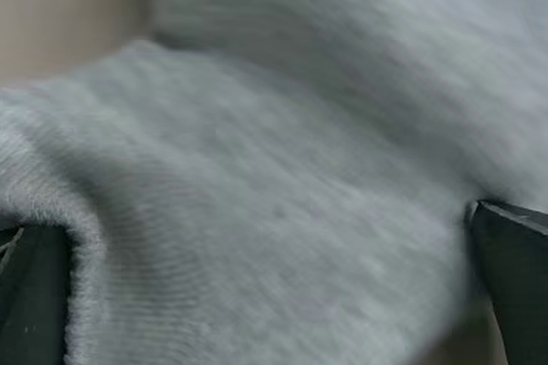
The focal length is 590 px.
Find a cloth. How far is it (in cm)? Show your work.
Position in the image: (352, 71)
Endpoints: (44, 81), (418, 354)
Size in pixels = √((418 − 44)² + (354 − 81)²) = 463 px
Actual size ≈ 7.7 cm
Depth = focal length × actual size ÷ size in pixels = 590 × 7.7 ÷ 463 = 9.8 cm
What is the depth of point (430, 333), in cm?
9.3
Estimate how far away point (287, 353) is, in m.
0.084
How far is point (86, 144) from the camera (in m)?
0.090
